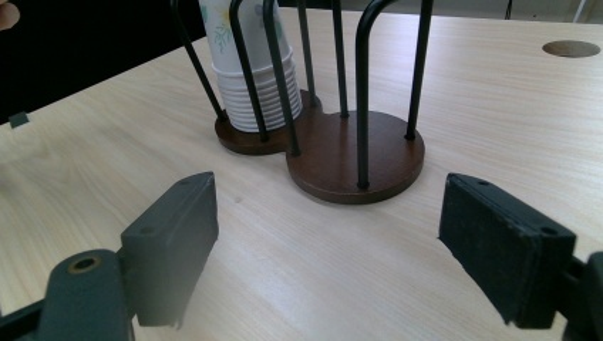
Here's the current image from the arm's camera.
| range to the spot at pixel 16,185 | 29.7 cm |
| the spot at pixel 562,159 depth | 21.5 cm |
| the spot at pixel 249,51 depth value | 23.6 cm |
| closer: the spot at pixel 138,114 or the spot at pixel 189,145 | the spot at pixel 189,145 |
